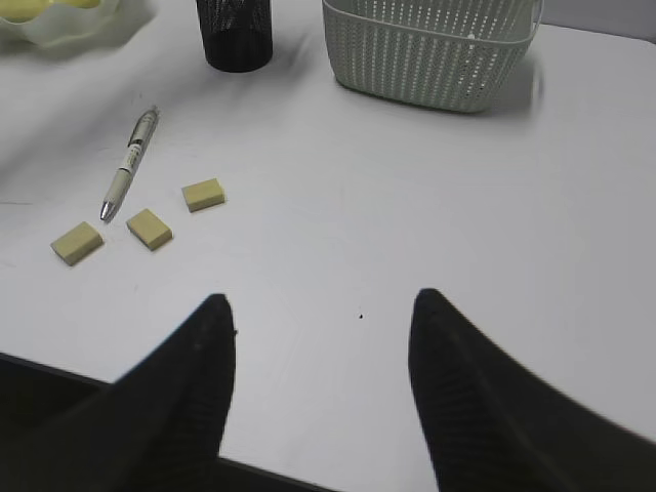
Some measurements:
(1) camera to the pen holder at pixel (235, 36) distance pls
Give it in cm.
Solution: 51.3
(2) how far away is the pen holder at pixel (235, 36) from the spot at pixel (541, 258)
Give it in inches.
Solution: 14.2
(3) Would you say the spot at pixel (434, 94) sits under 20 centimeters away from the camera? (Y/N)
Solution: N
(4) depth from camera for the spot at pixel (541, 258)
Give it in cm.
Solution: 39.9
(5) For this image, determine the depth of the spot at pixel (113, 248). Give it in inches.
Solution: 15.5
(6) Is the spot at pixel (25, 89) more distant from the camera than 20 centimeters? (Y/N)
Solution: Y
